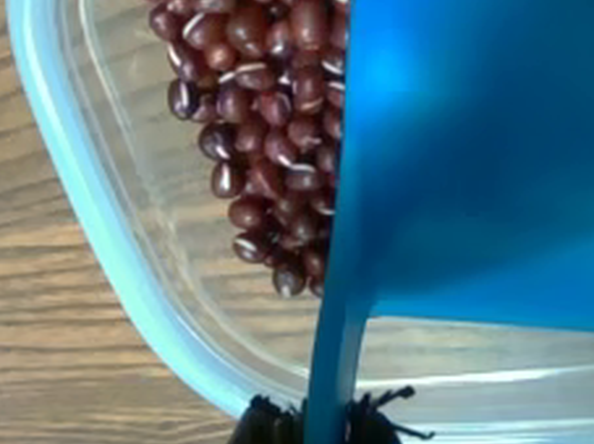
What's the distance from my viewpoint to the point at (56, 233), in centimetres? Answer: 24.5 cm
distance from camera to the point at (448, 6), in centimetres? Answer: 9.4 cm
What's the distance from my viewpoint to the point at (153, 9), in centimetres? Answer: 14.2 cm
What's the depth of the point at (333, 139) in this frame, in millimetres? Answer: 150 mm
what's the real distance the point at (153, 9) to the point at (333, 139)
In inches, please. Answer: 1.5 in
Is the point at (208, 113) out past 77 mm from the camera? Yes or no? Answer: yes
